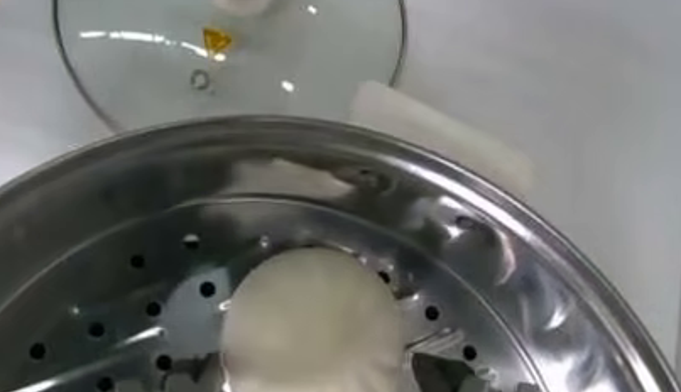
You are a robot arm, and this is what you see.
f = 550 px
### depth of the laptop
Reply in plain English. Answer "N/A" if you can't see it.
N/A

